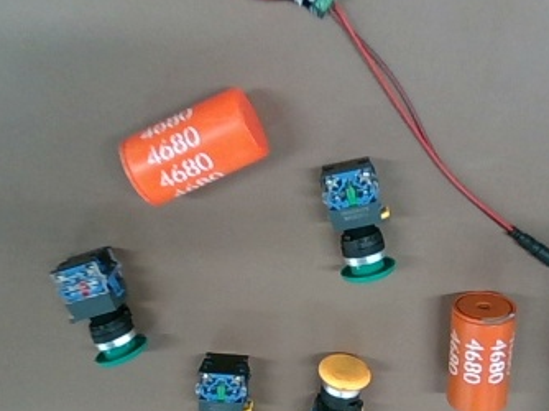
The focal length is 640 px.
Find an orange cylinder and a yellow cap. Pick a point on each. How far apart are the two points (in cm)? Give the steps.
Orange cylinder: at (216, 137), depth ~ 37.5 cm
Yellow cap: at (344, 372), depth ~ 46.3 cm
Offset across the image ~ 17.2 cm
Depth offset = 46.3 - 37.5 = 8.8 cm
Distance = sqrt(offset across the image**2 + depth offset**2) = sqrt(17.2**2 + 8.8**2) = 19.3 cm
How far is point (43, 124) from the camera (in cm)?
41.5
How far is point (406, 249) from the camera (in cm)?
45.4
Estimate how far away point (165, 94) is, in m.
0.409
